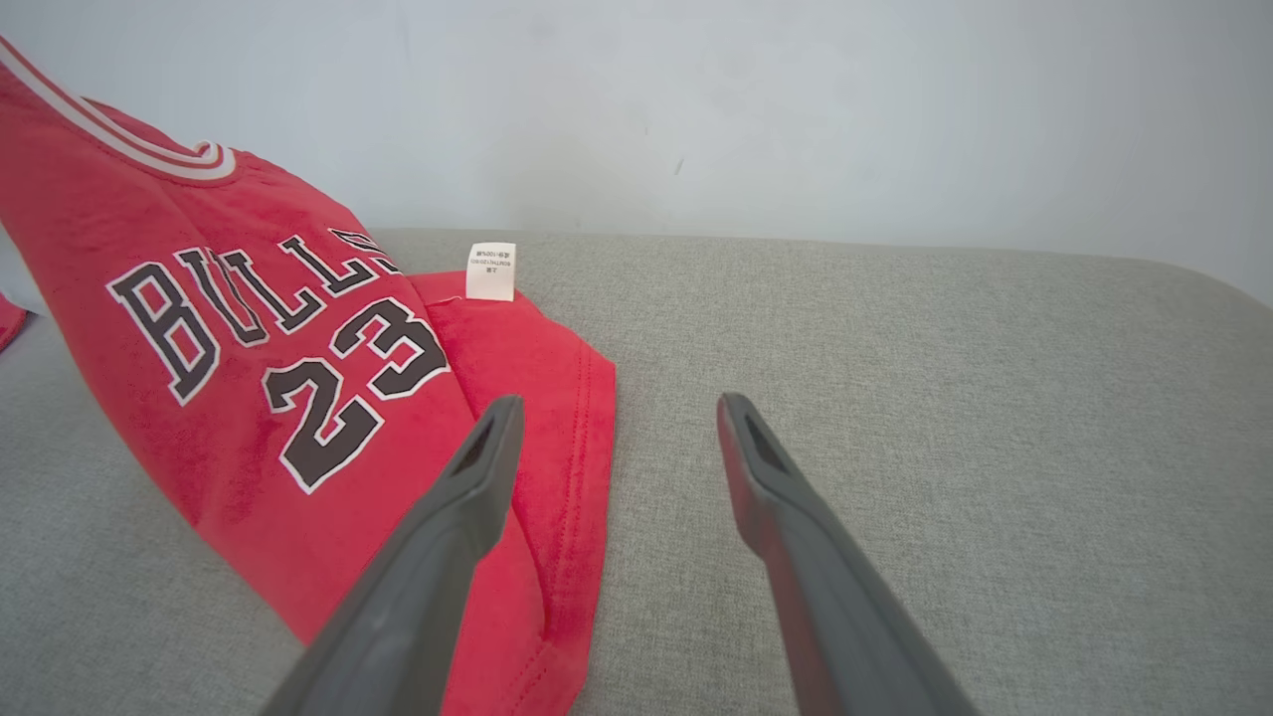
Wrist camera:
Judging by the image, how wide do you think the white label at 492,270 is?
approximately 1.0 inches
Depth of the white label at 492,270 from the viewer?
approximately 9.9 inches
